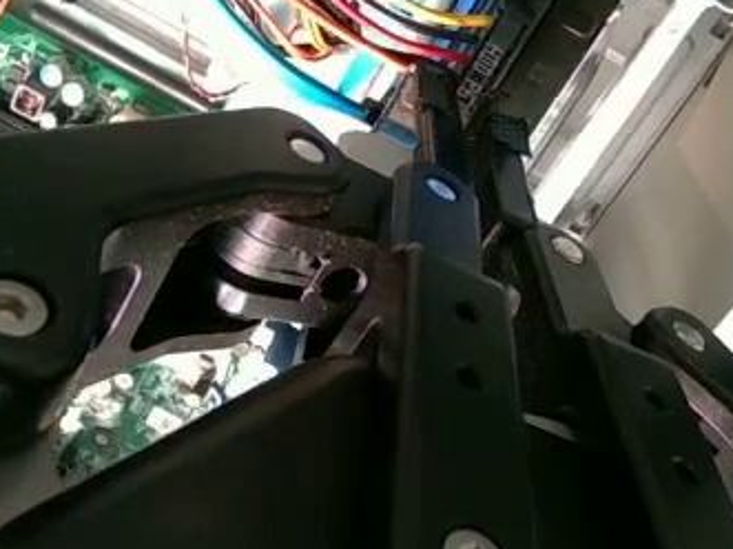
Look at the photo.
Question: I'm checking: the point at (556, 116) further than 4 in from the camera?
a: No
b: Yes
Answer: b

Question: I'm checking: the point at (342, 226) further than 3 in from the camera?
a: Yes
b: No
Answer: a

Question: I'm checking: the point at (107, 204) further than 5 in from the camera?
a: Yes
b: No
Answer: b

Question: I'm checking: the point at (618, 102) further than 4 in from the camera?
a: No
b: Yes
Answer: b

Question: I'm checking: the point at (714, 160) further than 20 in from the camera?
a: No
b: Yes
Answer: a

